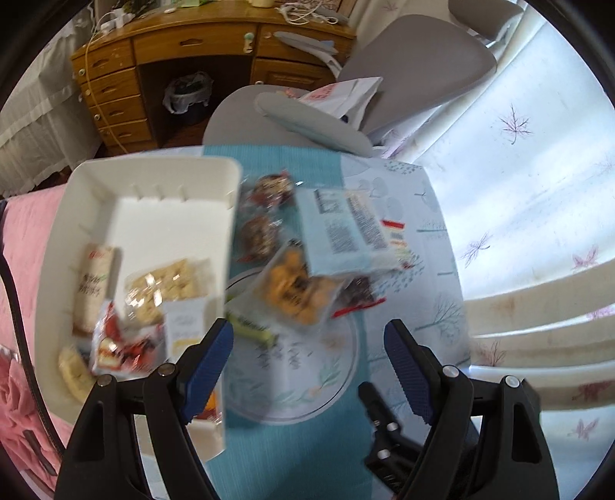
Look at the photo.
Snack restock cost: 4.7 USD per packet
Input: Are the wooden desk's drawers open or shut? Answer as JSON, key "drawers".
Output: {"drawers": "shut"}
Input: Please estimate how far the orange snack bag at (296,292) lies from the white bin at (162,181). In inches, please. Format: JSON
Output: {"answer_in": 8.7}
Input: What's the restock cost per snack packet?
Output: The restock cost is 4.7 USD per packet.
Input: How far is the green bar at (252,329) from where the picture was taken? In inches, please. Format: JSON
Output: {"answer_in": 10.0}
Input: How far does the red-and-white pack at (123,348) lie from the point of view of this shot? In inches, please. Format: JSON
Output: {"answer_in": 7.0}
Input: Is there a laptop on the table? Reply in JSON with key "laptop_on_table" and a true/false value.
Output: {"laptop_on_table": false}
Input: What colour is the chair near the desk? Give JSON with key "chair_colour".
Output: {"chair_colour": "grey"}
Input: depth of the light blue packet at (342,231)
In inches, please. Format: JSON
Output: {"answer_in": 11.5}
